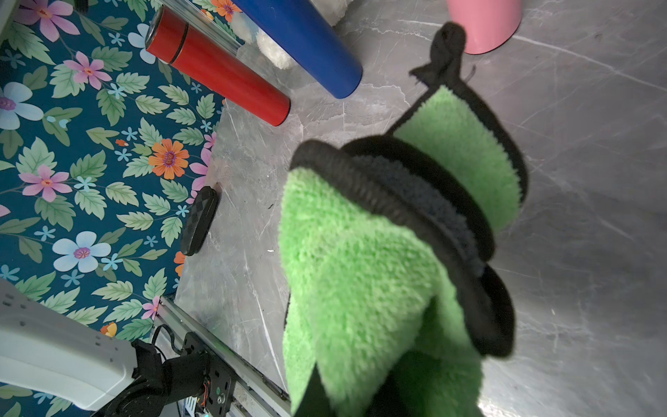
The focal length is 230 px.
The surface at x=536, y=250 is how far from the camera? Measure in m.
approximately 0.202 m
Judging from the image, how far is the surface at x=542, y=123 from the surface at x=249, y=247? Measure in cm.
approximately 46.8 cm
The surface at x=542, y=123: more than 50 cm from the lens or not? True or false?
false
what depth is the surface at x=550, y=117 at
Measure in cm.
approximately 21.7 cm
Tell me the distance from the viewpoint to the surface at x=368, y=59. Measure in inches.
approximately 14.8 in
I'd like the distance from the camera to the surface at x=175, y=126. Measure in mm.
approximately 663 mm
